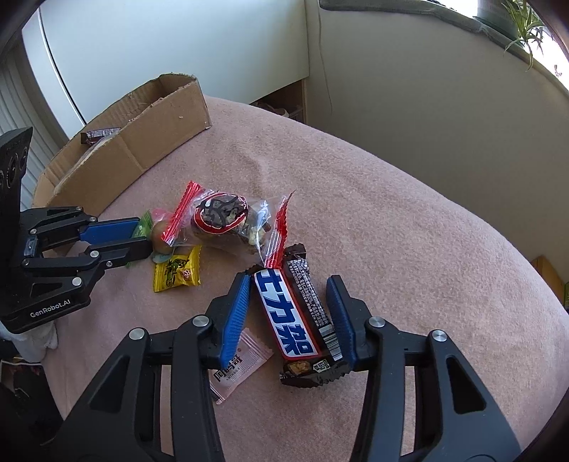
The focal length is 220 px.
1. Checking: how far is the spot at pixel x=200, y=116 from my camera right now in centimetres?
around 21.2 centimetres
2. I need to know: is the spot at pixel x=257, y=194 nearer the camera than the spot at pixel x=230, y=226 is?
no
3. which is nearer, the spot at pixel x=168, y=317 or the spot at pixel x=409, y=153
the spot at pixel x=168, y=317
4. For this image, determine the depth of the spot at pixel x=332, y=51. Give it in centimetres.
around 45.6 centimetres
